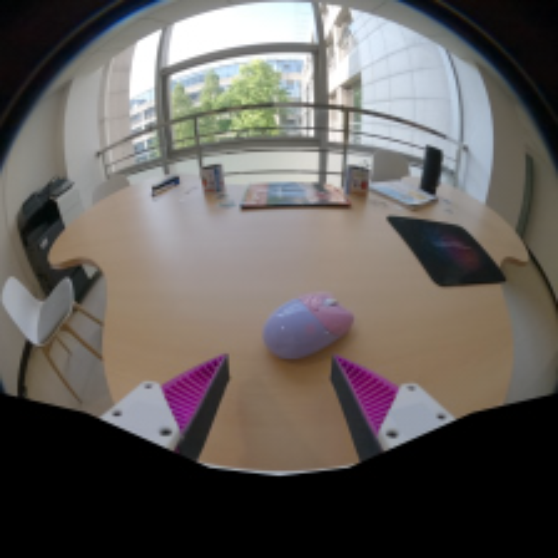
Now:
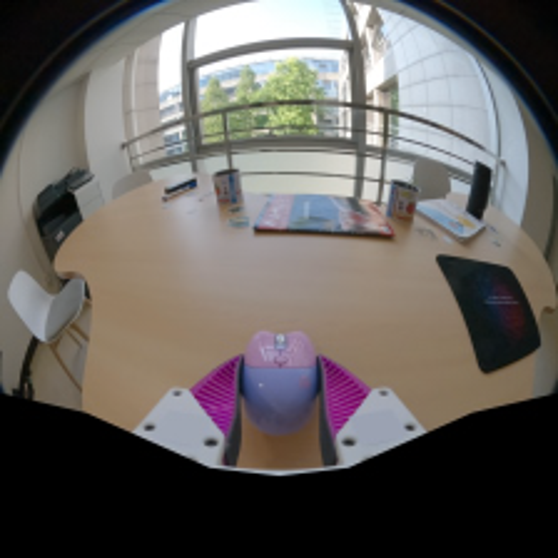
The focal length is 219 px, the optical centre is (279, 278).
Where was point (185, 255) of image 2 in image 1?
[186, 228]
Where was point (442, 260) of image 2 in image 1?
[391, 219]
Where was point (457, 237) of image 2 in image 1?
[406, 205]
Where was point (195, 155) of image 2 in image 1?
[167, 160]
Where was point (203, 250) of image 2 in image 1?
[201, 224]
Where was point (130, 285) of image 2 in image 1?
[141, 253]
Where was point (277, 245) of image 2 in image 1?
[261, 216]
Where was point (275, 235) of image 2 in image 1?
[257, 210]
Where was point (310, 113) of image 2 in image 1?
[272, 114]
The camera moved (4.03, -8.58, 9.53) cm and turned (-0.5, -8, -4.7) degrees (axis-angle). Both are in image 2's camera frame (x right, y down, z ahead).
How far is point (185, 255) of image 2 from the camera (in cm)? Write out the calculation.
Same point in image 1: (186, 228)
Lens distortion: too large to triangulate
Depth ~ 37.2 cm
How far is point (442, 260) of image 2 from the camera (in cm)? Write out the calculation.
Same point in image 1: (391, 219)
Lens distortion: too large to triangulate
Depth ~ 32.0 cm
